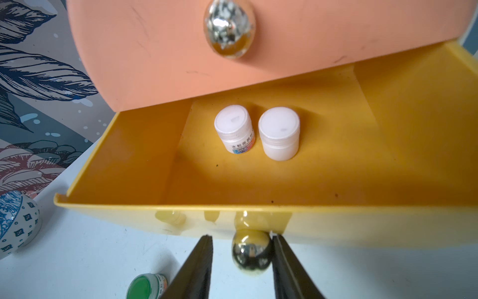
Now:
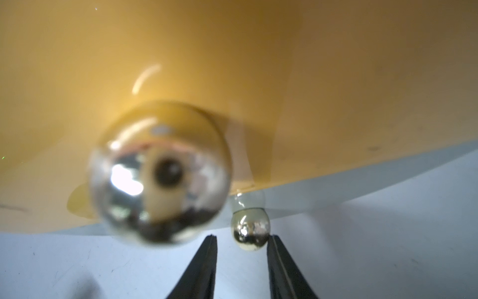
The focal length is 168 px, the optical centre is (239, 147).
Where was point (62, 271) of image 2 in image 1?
[148, 246]
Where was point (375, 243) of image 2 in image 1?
[378, 263]
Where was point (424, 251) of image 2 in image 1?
[413, 275]
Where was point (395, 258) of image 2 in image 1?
[392, 276]
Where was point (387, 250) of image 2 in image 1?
[386, 270]
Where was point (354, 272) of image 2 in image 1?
[361, 281]
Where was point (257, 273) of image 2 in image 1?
hidden
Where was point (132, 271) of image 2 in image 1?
hidden
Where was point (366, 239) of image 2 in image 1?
[372, 260]
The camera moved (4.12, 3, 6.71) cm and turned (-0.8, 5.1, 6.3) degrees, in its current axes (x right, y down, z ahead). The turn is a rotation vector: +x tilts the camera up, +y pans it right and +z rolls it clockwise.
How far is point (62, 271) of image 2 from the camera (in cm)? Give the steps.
Match in image 1: (148, 246)
Lens distortion: small, but non-square pixels can throw off triangulation
Depth by eye ≈ 17.4 cm
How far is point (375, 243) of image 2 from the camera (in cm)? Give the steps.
Match in image 1: (378, 263)
Lens distortion: small, but non-square pixels can throw off triangulation
Depth by eye ≈ 12.5 cm
